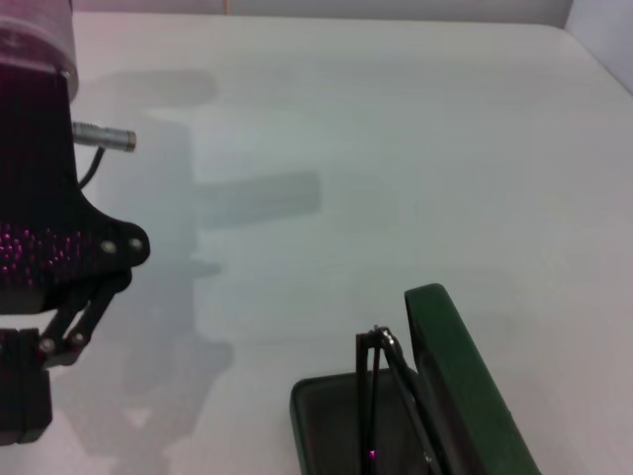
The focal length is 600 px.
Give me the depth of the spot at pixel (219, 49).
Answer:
0.585 meters
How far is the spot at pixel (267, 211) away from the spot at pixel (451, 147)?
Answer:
0.180 meters
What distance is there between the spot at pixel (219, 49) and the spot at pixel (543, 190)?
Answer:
0.330 meters
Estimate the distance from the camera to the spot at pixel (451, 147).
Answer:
0.507 meters
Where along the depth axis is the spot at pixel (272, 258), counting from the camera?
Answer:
0.387 meters
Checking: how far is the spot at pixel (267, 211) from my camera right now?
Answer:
0.421 meters
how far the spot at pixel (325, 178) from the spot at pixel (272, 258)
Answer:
0.098 meters
